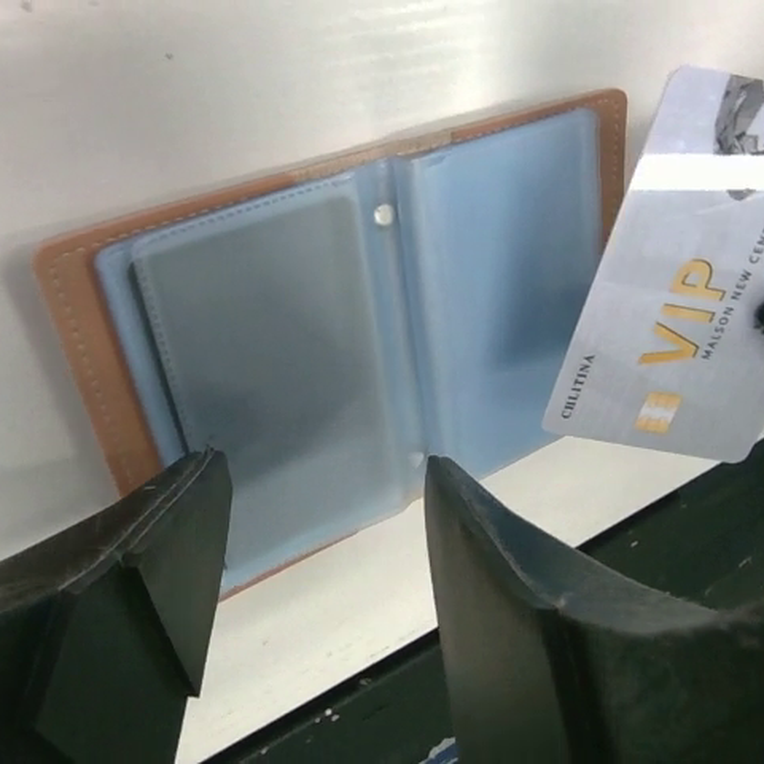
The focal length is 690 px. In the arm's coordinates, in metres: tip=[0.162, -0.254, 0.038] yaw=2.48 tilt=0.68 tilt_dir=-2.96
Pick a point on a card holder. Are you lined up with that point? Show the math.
Card holder: pixel (314, 322)
Spot straight below the gripper: (277, 419)
Error right in the picture ≈ 0.011 m
Error up in the picture ≈ 0.024 m
Picture right, in the arm's axes = (cos(yaw), sin(yaw)) = (cos(2.48), sin(2.48)) = (-0.789, 0.614)
Picture up, in the arm's axes = (-sin(yaw), cos(yaw)) = (-0.614, -0.789)
Move = error right × picture right + error up × picture up = 0.011 × (-0.789, 0.614) + 0.024 × (-0.614, -0.789) = (-0.023, -0.012) m
Goal = tip + move = (0.162, -0.254) + (-0.023, -0.012) = (0.139, -0.266) m
Length of the move = √((-0.023)² + (-0.012)²) = 0.026 m
Lined up (within 0.02 m)? 0.026 ≥ 0.02, so no
